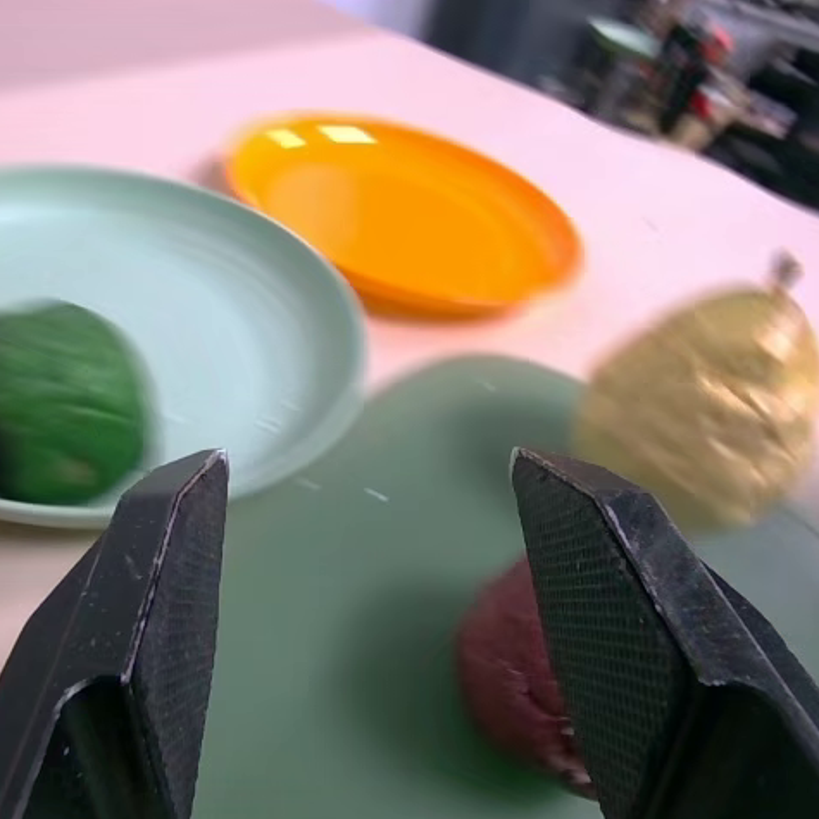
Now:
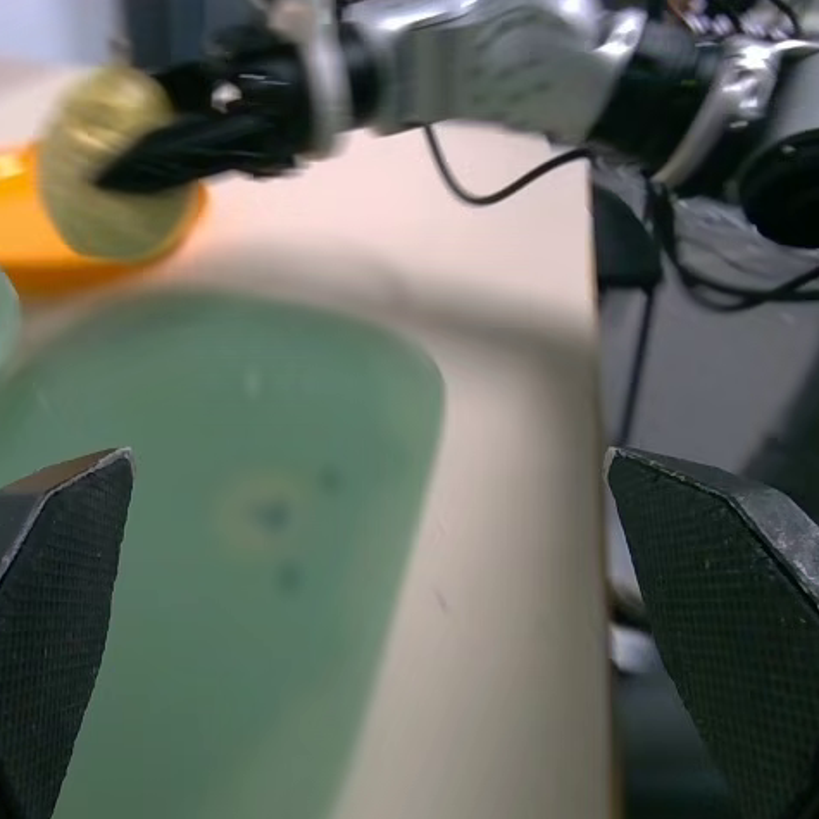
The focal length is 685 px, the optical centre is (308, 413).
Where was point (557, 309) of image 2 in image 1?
out of view
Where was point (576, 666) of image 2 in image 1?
out of view
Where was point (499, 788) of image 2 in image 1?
out of view
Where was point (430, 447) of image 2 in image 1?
out of view
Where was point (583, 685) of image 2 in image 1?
out of view
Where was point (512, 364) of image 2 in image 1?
out of view
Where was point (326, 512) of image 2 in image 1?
out of view
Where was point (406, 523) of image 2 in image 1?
out of view
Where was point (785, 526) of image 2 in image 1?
on the gripper
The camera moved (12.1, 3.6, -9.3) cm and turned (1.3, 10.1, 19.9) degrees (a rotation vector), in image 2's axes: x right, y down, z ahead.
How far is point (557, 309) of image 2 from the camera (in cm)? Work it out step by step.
Same point in image 1: out of view, so can't triangulate
Depth: about 41.4 cm
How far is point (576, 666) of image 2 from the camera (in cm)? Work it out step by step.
Same point in image 1: out of view, so can't triangulate
Depth: about 22.6 cm
